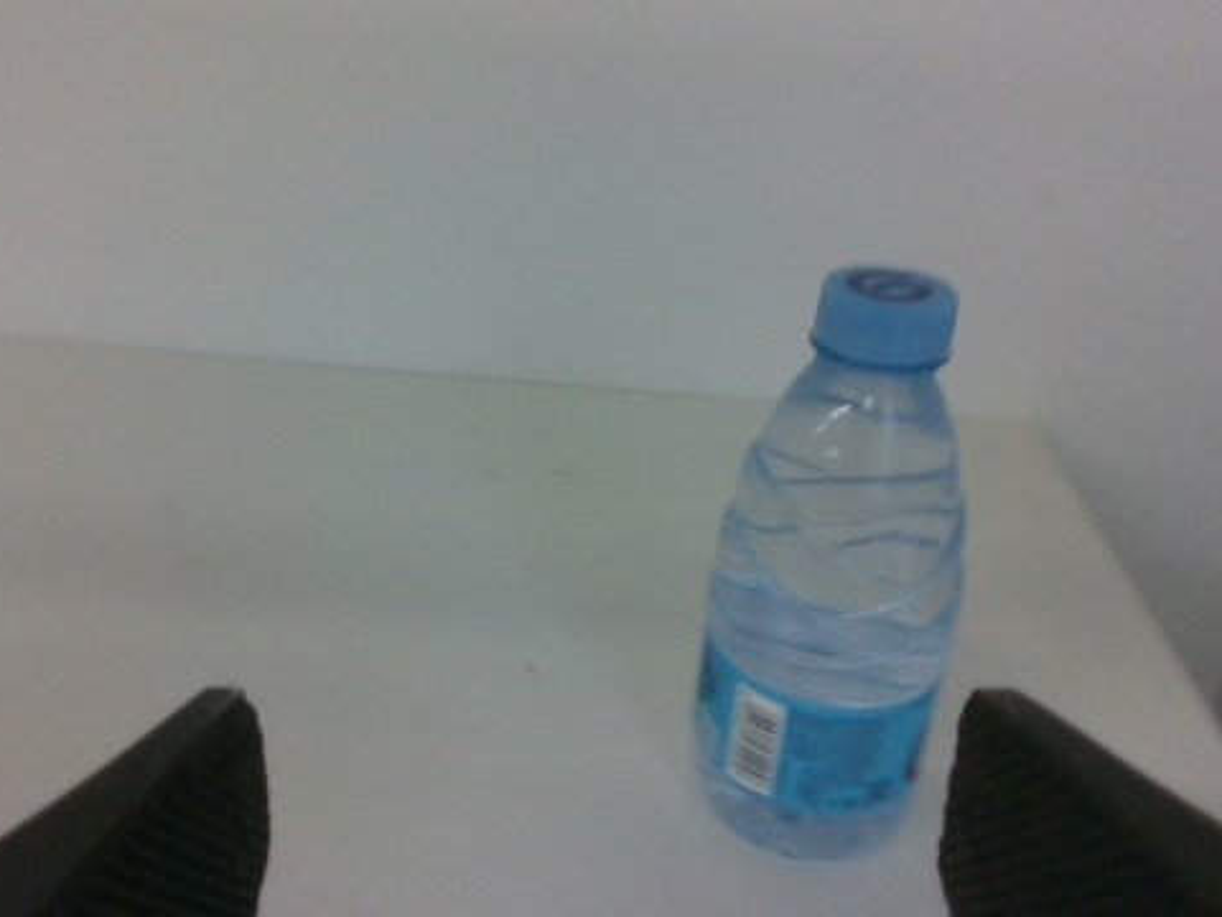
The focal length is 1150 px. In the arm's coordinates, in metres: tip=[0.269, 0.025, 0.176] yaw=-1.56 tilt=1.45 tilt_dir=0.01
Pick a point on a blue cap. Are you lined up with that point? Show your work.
Blue cap: pixel (884, 327)
Where the gripper would land, going straight down: below the picture
Offset right in the picture ≈ 0.067 m
Offset up in the picture ≈ 0.149 m
Picture right, in the arm's axes = (cos(yaw), sin(yaw)) = (cos(-1.56), sin(-1.56)) = (0.011, -1.000)
Picture up, in the arm's axes = (-sin(yaw), cos(yaw)) = (1.000, 0.011)
Move = offset right × picture right + offset up × picture up = 0.067 × (0.011, -1.000) + 0.149 × (1.000, 0.011) = (0.150, -0.065) m
Goal = tip + move = (0.269, 0.025) + (0.150, -0.065) = (0.419, -0.040) m
Length of the move = √(0.150² + (-0.065)²) = 0.163 m
Lined up (within 0.02 m)? 0.163 ≥ 0.02, so no
